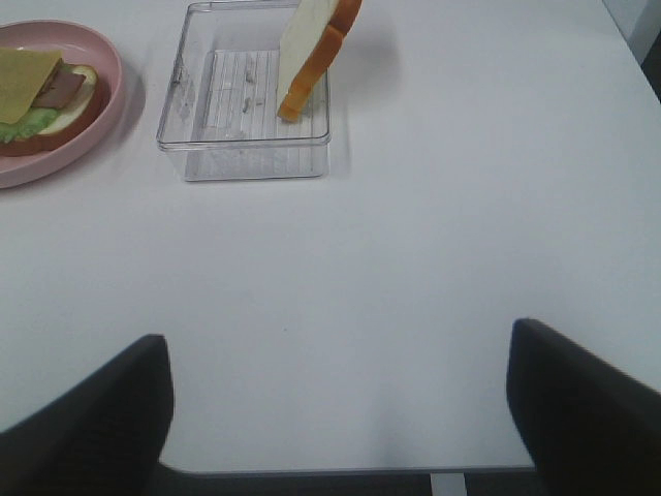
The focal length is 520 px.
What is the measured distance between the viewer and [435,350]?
1.127 ft

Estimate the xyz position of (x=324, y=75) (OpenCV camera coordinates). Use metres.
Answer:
(-0.005, -0.137, 0.461)

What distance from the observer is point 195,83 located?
0.486 m

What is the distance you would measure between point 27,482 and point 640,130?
507 millimetres

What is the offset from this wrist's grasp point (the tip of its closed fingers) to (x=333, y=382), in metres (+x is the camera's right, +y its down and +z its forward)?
(0.002, 0.067, 0.213)

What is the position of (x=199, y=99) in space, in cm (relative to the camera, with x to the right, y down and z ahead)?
(-12.3, -12.2, 48.7)

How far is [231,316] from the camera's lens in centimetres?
36.2

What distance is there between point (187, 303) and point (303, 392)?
0.347 ft

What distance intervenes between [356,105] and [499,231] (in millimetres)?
178

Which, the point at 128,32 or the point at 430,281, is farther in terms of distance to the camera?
the point at 128,32

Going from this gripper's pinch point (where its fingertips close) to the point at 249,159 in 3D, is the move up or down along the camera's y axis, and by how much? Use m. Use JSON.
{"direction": "up", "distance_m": 0.086}

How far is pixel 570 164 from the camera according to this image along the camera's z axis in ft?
1.418

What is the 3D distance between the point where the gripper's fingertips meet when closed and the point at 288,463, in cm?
21.7

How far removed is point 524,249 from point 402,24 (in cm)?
29.0

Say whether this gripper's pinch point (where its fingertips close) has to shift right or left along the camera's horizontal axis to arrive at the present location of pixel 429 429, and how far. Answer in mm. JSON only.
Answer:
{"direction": "right", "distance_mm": 60}

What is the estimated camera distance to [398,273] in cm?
37.8

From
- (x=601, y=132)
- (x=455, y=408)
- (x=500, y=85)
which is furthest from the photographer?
(x=500, y=85)

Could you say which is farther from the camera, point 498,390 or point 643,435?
point 498,390

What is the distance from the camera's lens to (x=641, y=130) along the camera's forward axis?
451mm

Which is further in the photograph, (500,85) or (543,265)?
(500,85)

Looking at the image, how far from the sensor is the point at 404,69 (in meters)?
0.507

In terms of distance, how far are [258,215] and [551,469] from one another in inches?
13.00

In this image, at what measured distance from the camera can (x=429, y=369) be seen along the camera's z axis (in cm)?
33.6

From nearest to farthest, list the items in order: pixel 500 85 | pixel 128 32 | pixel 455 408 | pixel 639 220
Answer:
pixel 455 408
pixel 639 220
pixel 500 85
pixel 128 32

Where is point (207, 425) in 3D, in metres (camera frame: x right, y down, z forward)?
(-0.076, 0.121, 0.321)

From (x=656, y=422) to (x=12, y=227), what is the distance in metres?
0.450

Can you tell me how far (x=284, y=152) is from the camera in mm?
398
